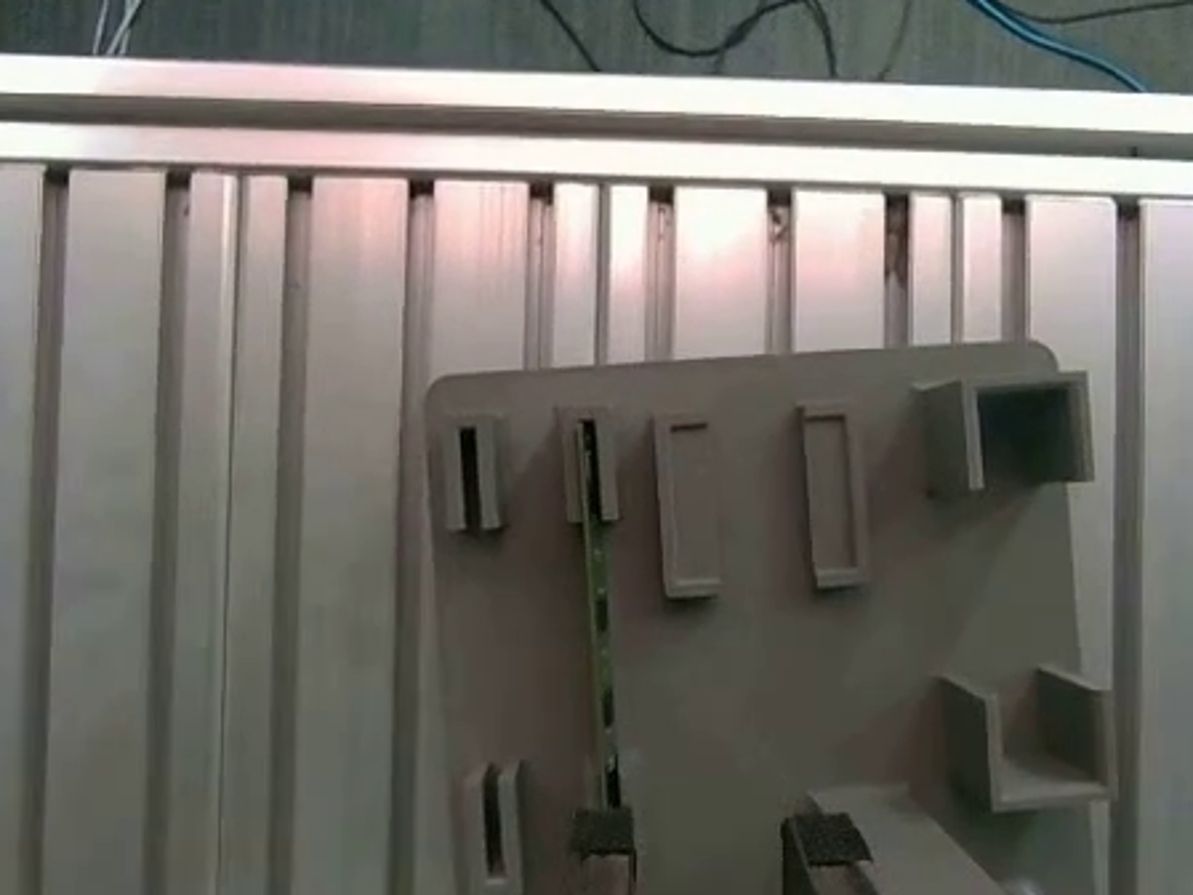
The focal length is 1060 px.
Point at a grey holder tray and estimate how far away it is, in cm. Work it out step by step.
Location: (840, 539)
Endpoints: (449, 716), (1075, 669)
Size in pixels = √((1075 − 449)² + (716 − 669)²) = 628 px
True size ≈ 20.4 cm
Depth = focal length × true size / size in pixels = 1060 × 20.4 / 628 = 34.4 cm
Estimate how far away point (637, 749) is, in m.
0.337
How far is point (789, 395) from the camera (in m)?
0.342
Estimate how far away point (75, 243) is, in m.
0.344
